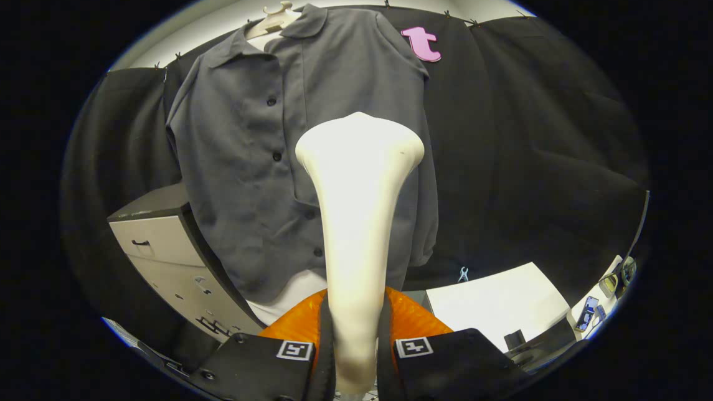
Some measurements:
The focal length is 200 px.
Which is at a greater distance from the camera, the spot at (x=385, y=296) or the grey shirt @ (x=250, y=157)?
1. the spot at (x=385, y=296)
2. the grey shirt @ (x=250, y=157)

2. the grey shirt @ (x=250, y=157)

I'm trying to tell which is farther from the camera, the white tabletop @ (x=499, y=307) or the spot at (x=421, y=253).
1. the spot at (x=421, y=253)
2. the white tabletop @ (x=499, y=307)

2. the white tabletop @ (x=499, y=307)

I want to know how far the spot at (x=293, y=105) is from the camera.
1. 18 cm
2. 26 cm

2. 26 cm

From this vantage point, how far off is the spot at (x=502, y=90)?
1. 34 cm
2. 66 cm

2. 66 cm

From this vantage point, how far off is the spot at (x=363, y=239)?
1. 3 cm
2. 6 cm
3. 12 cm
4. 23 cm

3. 12 cm

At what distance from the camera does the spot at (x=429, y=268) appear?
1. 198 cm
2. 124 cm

2. 124 cm

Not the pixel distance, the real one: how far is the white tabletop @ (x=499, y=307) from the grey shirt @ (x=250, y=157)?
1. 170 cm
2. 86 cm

2. 86 cm

